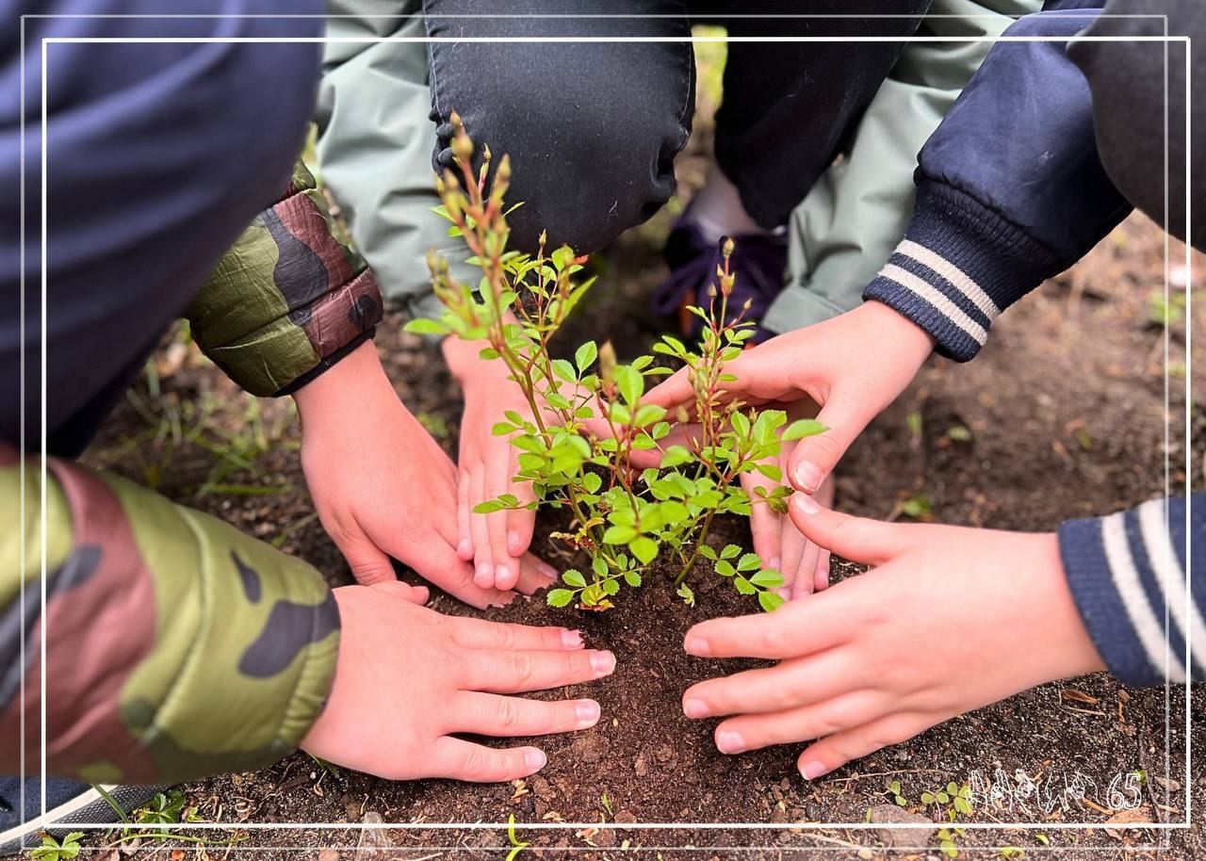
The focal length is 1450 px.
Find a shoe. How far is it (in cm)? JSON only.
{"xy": [702, 275], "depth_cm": 103.7}
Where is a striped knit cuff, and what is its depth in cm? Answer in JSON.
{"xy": [959, 268], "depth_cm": 79.3}
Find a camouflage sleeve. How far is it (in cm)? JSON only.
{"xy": [285, 297], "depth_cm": 80.1}
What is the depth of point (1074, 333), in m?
1.09
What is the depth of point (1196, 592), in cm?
64.4
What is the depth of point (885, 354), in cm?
79.0
